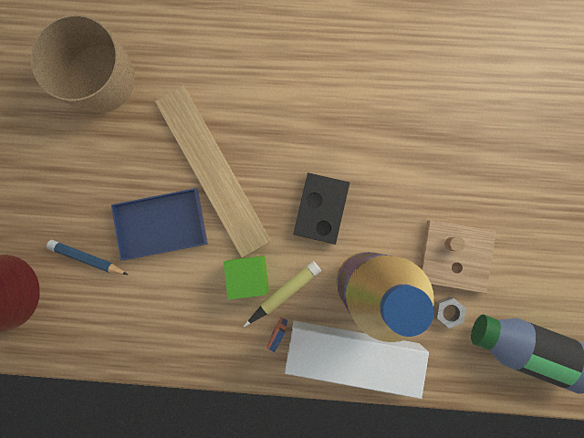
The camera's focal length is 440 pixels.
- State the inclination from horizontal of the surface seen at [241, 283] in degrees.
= 0
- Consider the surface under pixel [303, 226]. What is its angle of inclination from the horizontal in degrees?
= 0
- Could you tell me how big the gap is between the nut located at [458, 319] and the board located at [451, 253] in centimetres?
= 0.9
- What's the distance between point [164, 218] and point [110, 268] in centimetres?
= 7.3
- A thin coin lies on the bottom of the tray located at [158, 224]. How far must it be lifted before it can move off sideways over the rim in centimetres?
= 0.8
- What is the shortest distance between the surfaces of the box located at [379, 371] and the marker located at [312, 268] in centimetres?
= 2.1
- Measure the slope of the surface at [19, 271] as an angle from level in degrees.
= 90
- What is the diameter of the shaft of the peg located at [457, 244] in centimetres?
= 1.4
